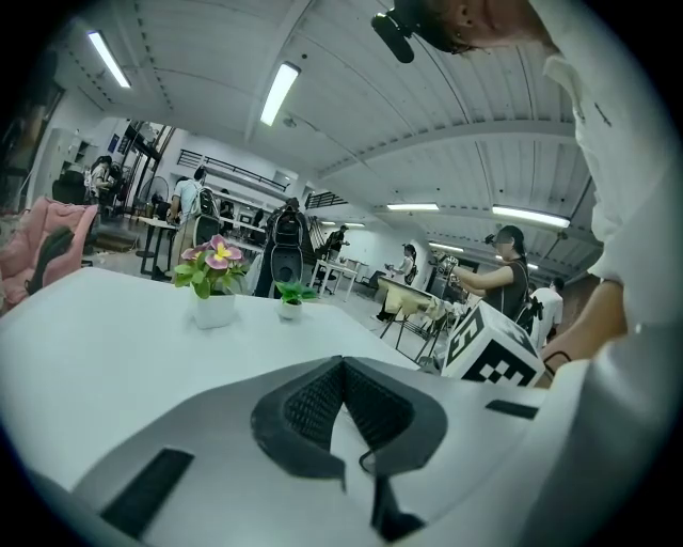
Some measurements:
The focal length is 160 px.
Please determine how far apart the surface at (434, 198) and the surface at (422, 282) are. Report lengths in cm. Close to 302.0cm.
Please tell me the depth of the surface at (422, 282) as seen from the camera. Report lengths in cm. 521.0cm from the camera.
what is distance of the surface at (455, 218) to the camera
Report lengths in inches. Roughly 132.8in from the viewpoint.
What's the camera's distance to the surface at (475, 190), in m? That's 2.139m.
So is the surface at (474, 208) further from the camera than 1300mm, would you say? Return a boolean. true
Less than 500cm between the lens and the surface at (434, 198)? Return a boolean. true
